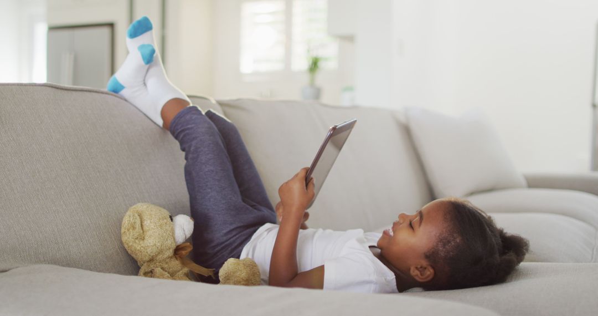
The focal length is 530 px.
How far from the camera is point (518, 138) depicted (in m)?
4.36

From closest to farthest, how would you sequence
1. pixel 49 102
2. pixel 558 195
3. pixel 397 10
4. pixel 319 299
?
pixel 319 299 → pixel 49 102 → pixel 558 195 → pixel 397 10

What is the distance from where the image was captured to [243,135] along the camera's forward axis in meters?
1.54

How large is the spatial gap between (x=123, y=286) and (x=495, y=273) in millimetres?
607

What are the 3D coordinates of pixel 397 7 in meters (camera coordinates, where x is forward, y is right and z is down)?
(3.77, 0.70, -1.08)

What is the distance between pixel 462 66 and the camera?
454 cm

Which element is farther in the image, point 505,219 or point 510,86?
point 510,86

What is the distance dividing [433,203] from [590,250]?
0.71 meters

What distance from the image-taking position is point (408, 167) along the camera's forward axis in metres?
2.31

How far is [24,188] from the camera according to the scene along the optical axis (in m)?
0.88

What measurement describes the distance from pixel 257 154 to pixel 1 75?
6.24 metres

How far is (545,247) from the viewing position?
4.35 feet

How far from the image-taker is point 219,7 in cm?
601

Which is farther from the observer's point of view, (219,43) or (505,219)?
(219,43)

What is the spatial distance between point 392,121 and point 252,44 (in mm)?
3803

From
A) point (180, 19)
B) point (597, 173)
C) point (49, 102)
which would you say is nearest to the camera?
point (49, 102)

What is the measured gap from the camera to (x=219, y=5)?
6.00 meters

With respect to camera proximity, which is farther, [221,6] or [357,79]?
[221,6]

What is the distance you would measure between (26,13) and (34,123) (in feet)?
21.9

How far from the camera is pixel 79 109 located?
1088mm

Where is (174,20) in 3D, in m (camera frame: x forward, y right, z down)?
(5.44, -1.29, -1.41)

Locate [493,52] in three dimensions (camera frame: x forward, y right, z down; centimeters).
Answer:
(446, 164, -89)

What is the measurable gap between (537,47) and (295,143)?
11.0 feet
